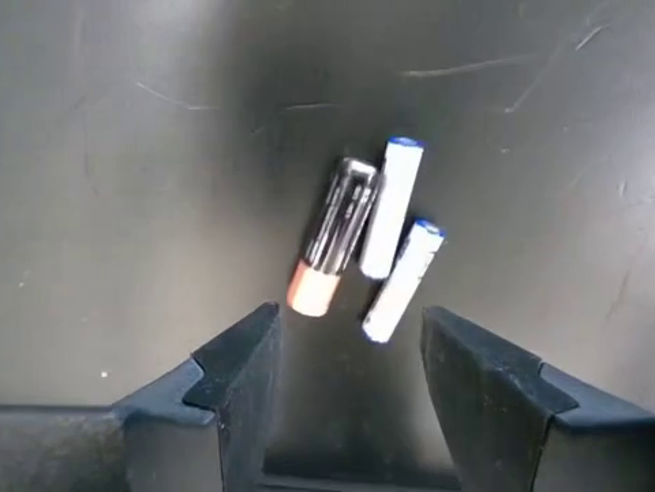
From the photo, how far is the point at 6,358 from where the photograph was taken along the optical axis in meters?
0.154

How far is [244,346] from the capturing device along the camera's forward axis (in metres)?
0.079

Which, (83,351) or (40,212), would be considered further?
(83,351)

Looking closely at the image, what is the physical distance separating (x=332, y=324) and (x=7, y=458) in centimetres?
12.9

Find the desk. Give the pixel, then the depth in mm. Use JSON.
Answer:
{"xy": [34, 205], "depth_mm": 131}

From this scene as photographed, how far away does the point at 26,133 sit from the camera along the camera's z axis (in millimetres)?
122

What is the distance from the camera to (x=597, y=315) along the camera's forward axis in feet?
0.573

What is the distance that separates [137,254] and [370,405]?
10.8 centimetres

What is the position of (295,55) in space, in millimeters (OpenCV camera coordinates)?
(-9, -52, 122)

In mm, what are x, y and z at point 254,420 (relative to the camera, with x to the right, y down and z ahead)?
(-13, 30, 76)

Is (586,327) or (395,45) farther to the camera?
(586,327)

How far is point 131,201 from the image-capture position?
5.28 inches

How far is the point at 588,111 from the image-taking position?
0.138 m

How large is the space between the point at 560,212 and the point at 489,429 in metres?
0.104

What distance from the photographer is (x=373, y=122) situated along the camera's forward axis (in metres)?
0.132

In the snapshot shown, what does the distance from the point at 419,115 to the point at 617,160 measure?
6.9 centimetres

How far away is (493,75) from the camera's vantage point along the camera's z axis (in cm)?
13.0
